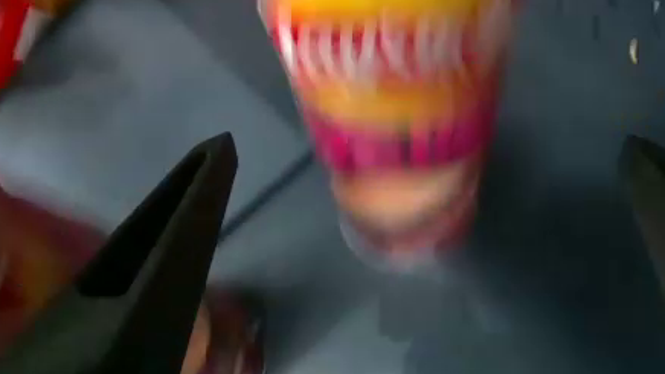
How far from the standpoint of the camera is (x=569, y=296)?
210 mm

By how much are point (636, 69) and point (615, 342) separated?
0.140 m

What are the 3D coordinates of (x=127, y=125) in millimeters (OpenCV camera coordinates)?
(-111, -34, 288)

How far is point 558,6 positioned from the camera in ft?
0.852

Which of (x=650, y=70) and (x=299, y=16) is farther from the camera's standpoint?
(x=650, y=70)

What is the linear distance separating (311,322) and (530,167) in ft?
0.412

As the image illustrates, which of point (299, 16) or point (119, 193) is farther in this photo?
point (119, 193)

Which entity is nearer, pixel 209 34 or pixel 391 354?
pixel 391 354

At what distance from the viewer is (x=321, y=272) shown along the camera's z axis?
234mm

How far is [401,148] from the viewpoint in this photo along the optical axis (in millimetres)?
131

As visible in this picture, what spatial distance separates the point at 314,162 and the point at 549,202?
0.381 ft

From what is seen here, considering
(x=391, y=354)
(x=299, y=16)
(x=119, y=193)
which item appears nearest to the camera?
(x=299, y=16)

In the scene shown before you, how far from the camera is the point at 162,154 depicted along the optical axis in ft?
0.906

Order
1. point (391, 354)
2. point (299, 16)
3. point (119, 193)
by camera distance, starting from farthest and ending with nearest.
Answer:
point (119, 193) → point (391, 354) → point (299, 16)

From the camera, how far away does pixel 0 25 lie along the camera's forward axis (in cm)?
30.6

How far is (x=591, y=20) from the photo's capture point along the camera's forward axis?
250 millimetres

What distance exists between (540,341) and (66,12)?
331mm

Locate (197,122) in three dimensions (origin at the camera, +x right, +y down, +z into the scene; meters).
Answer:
(-0.072, -0.035, 0.280)

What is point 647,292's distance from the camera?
0.205m

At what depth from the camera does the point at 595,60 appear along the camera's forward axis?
0.820 feet

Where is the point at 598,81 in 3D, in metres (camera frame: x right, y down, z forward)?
(0.138, -0.054, 0.245)

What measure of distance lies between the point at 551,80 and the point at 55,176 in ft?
0.873

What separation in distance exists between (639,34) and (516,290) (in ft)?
0.468
